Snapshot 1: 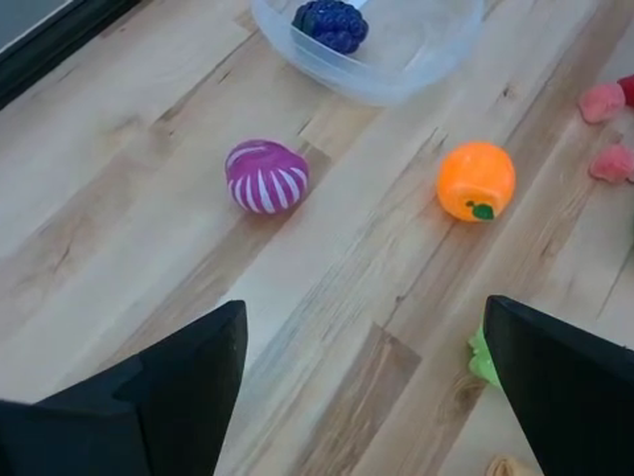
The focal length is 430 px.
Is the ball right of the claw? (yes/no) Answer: no
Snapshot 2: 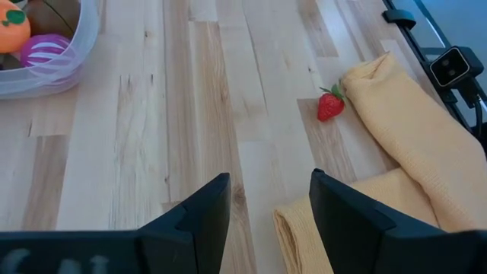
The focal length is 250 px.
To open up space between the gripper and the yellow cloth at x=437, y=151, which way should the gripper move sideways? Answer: left
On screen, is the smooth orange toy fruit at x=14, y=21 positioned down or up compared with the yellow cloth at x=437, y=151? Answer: up
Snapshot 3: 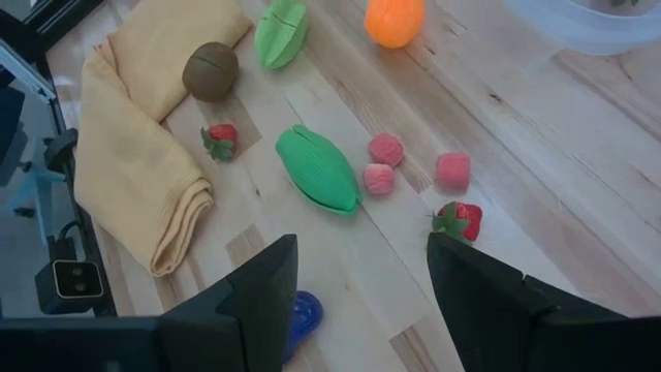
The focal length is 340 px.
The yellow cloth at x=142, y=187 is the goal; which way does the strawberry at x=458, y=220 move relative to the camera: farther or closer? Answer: farther
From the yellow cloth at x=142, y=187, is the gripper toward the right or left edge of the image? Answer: right
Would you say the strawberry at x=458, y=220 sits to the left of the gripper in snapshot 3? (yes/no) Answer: no
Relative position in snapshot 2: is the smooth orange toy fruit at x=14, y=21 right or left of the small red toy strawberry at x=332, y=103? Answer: left
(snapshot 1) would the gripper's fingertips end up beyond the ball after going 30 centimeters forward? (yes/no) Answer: yes
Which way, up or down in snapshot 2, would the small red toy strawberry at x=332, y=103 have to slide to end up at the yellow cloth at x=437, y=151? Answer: down
